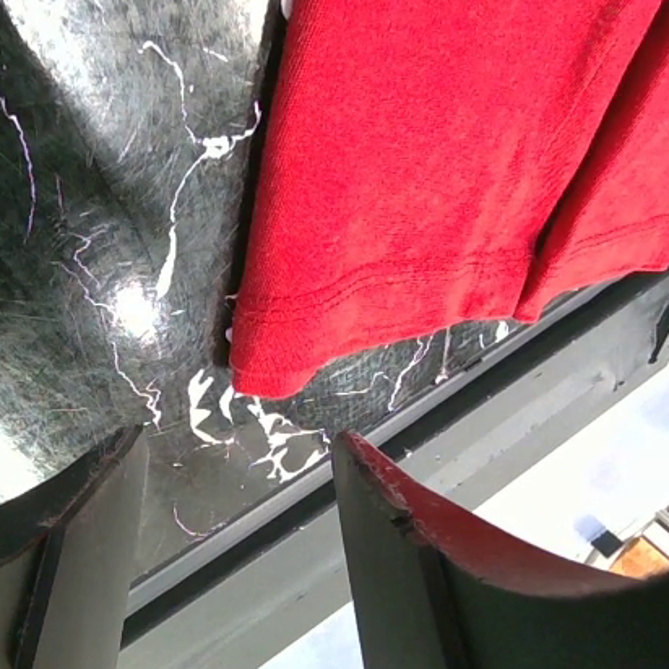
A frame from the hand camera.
<question>How far off are the gripper fingertips from the red cloth at (460, 104) in millimetres? Roughly is fine.</question>
<answer>104 mm</answer>
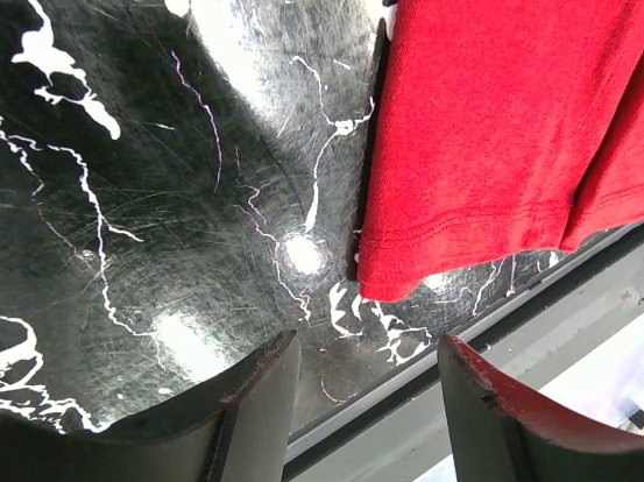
<question>How far off are the gripper fingertips from the red cloth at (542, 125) in millimetres? Roughly is fine.</question>
<answer>118 mm</answer>
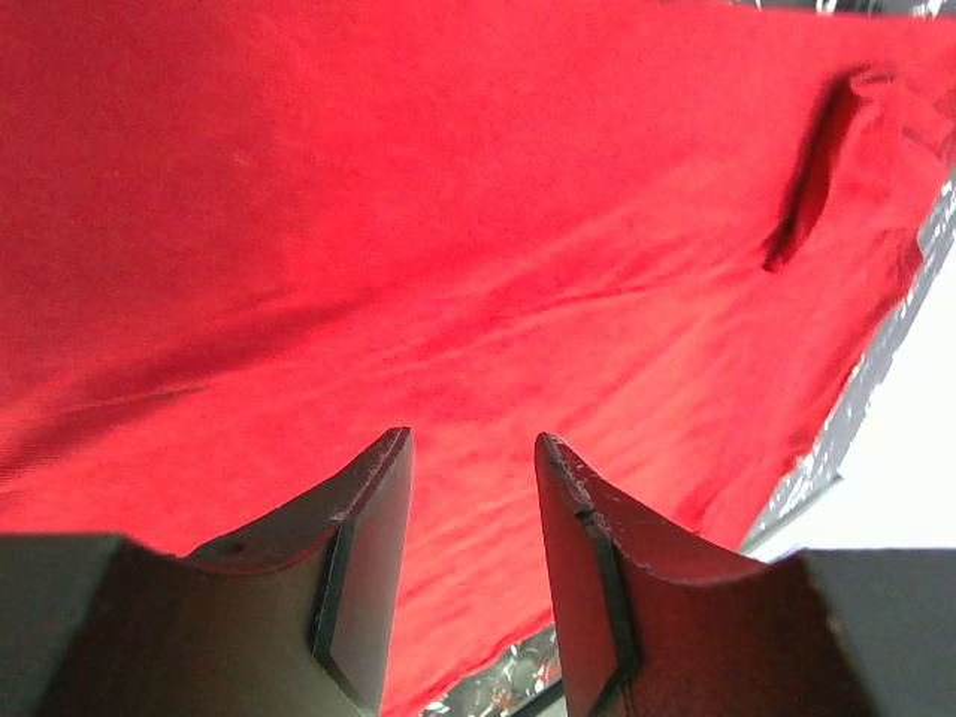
<question>How far off are the gripper fingertips from the red cloth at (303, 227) in millimetres? Roughly is fine.</question>
<answer>77 mm</answer>
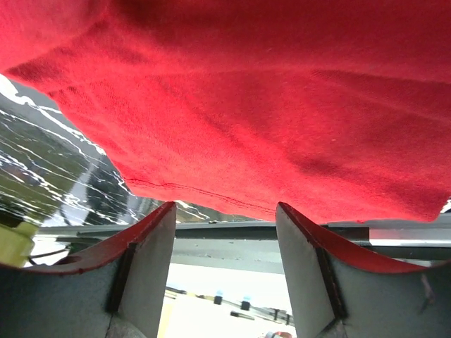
<question>How far off are the gripper fingertips from the red cloth at (232, 105) in millimetres? Roughly is fine.</question>
<answer>56 mm</answer>
